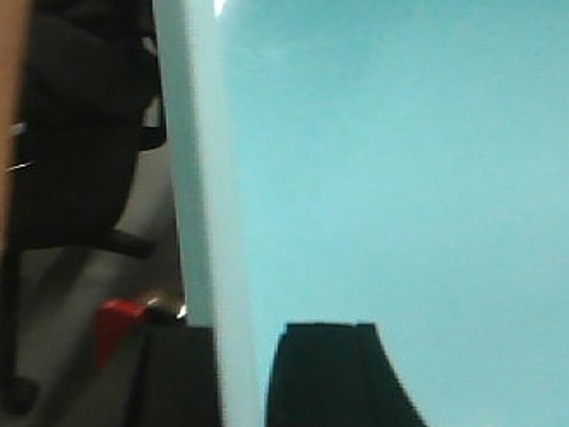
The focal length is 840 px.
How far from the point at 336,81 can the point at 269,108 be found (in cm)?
1.9

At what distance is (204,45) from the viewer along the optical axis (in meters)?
0.105

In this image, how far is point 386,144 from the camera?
0.705 feet

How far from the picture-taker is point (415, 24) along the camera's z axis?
0.223 m

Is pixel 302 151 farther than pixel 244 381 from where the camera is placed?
Yes

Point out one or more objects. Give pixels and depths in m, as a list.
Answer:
- pale cyan smooth plastic tub (480, 196): 0.215 m

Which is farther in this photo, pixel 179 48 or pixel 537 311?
pixel 537 311

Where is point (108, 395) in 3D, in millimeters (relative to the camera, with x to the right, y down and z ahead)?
(-20, 21, 98)

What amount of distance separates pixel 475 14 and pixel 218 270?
149 mm

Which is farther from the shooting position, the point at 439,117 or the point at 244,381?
the point at 439,117

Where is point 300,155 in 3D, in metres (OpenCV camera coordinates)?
(0.004, -0.015, 0.211)

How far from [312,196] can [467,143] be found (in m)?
0.043

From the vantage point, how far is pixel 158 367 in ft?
0.345

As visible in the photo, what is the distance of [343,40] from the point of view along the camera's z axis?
221mm

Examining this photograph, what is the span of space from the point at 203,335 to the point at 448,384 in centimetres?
11.0

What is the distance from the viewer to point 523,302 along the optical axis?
0.211 m

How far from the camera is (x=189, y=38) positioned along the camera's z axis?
0.104m

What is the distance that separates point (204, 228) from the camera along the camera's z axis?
10.5 cm
